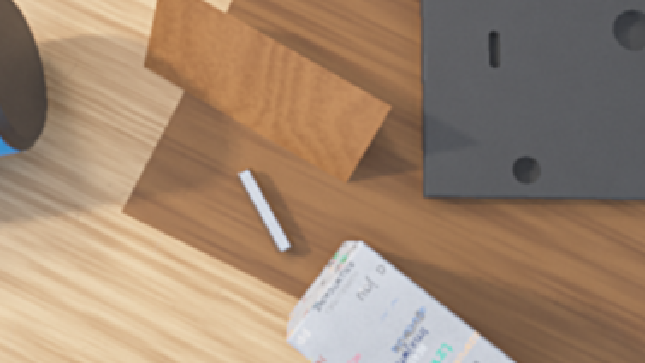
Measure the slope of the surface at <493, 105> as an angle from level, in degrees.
0°.
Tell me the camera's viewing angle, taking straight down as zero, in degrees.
5°.
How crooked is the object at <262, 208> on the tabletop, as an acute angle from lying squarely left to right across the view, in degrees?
60°.
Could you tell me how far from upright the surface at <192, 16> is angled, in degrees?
38°.
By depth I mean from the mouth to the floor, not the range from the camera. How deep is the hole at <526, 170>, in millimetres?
8 mm.
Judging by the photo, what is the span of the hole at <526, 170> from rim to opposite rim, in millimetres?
14 mm.
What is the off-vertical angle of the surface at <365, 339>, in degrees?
90°.
